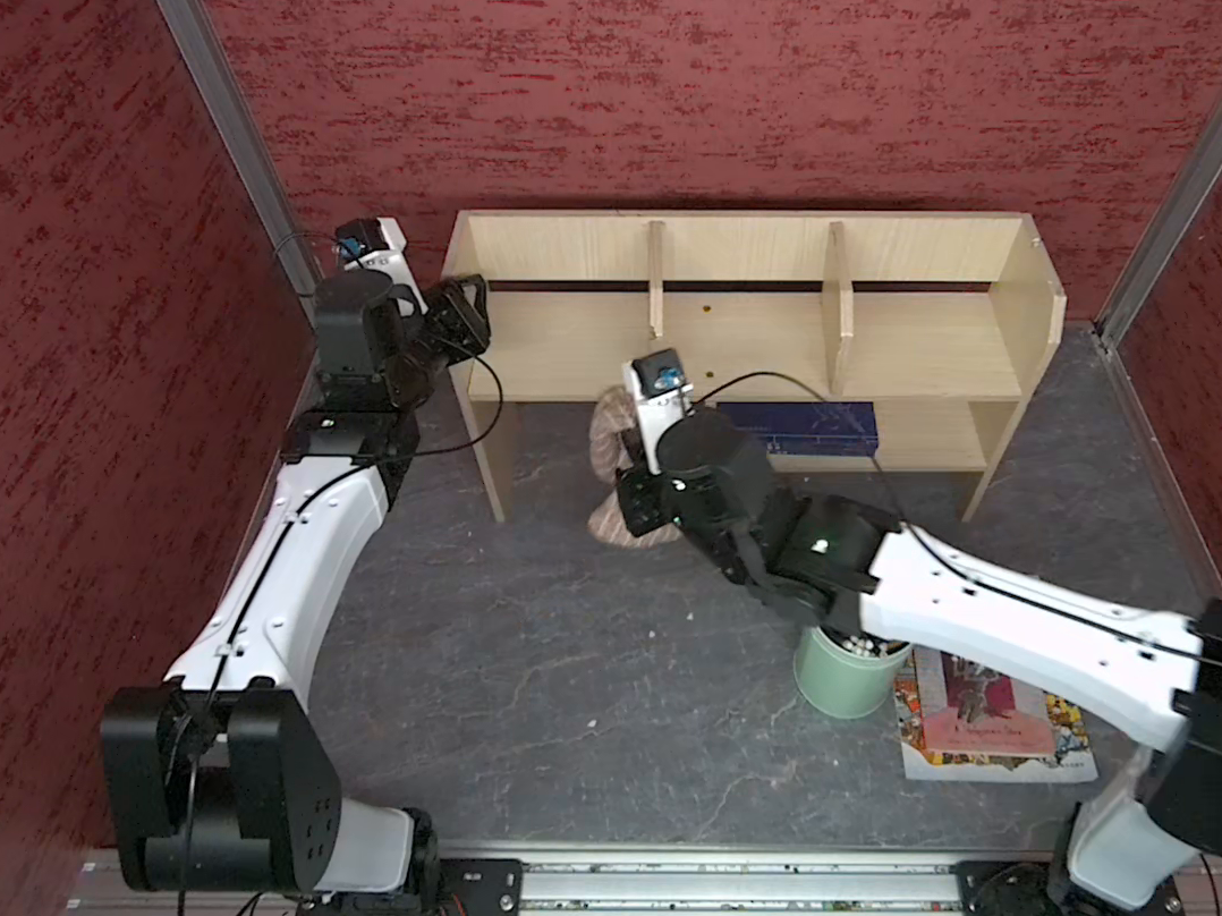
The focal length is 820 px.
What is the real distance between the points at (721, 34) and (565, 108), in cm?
20.8
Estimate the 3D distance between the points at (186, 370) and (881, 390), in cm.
76.6
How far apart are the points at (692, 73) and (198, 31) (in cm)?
54.4
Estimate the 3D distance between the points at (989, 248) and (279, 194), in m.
0.88
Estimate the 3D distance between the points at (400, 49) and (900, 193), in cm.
64.5
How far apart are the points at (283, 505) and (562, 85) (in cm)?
63.3
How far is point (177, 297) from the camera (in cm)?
90.2
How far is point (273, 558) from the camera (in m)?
0.50
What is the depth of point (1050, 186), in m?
1.08
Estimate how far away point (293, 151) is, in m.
1.05
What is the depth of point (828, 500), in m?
0.57
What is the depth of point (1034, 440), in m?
1.10
